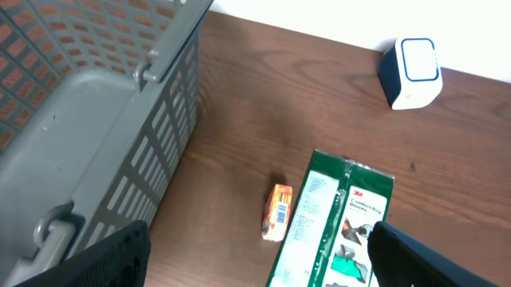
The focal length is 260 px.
Lengthwise, the package at 277,208 comes in at around 7.7 cm.
